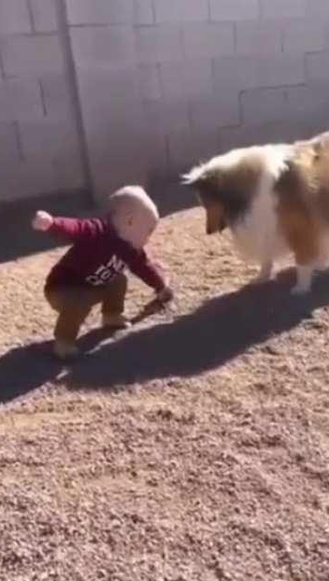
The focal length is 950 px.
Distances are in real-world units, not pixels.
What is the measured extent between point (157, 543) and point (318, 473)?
1.87 ft

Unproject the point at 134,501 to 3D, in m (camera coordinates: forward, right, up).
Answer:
(2.77, -0.09, -0.62)

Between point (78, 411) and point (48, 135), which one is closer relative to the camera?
point (78, 411)

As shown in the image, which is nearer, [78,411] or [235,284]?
[78,411]

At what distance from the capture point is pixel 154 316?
4081mm

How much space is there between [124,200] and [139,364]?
0.63 metres

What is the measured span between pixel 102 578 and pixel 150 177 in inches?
152

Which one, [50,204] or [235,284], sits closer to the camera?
[235,284]

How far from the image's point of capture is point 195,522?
266 centimetres

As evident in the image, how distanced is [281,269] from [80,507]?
6.66ft

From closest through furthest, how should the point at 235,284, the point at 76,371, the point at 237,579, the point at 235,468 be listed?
the point at 237,579 < the point at 235,468 < the point at 76,371 < the point at 235,284

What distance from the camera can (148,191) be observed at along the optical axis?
5.98 m

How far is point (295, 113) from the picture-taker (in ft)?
21.6

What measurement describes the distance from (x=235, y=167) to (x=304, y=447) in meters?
1.33

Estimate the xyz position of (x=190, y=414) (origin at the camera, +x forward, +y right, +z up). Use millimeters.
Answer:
(3215, 87, -420)

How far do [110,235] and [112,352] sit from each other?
18.8 inches

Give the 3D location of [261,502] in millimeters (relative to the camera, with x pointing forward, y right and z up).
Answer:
(2735, 280, -612)

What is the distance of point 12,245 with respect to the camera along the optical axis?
5.19 meters

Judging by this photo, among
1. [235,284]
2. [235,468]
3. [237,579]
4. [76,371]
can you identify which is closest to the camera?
[237,579]

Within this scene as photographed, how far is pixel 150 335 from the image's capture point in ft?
12.8

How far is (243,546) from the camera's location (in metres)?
2.56

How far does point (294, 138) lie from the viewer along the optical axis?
664 centimetres

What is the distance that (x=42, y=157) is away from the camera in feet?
18.6
